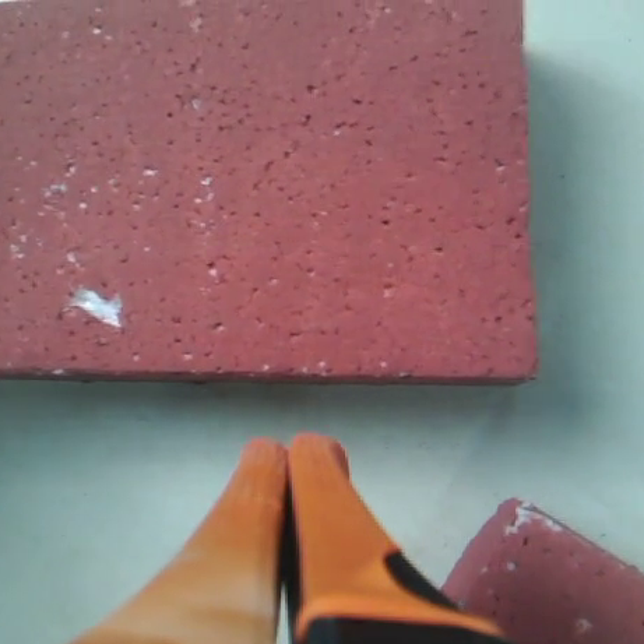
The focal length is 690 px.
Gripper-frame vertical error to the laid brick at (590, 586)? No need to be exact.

It's 4 centimetres down in the gripper's frame.

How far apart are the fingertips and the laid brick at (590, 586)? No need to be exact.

It's 9 centimetres.

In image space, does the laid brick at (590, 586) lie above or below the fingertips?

The laid brick at (590, 586) appears below the fingertips in the image.

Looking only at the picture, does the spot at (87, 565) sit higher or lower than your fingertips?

In the picture, the spot at (87, 565) appears lower than the fingertips.

